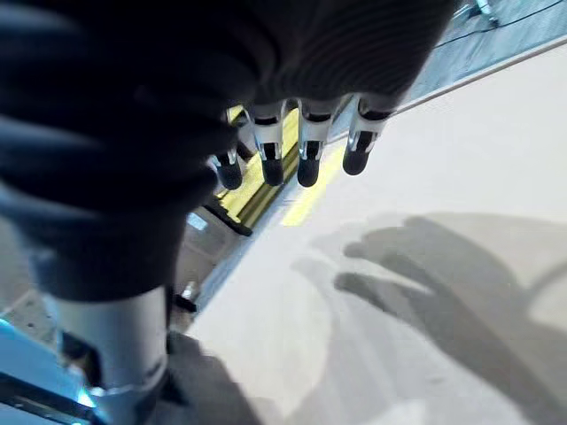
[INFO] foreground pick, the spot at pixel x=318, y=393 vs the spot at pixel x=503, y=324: The spot at pixel x=503, y=324
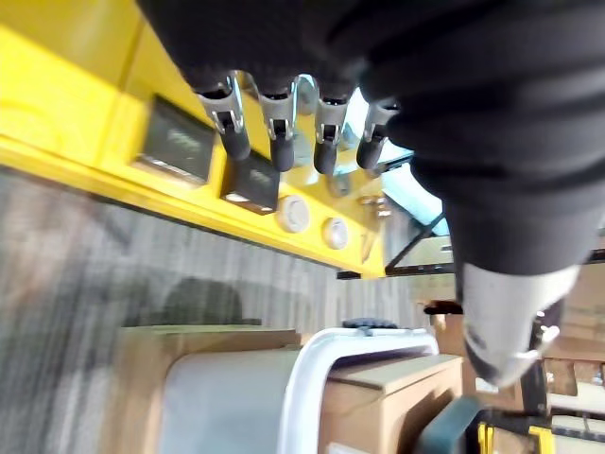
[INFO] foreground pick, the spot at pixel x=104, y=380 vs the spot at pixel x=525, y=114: The spot at pixel x=525, y=114
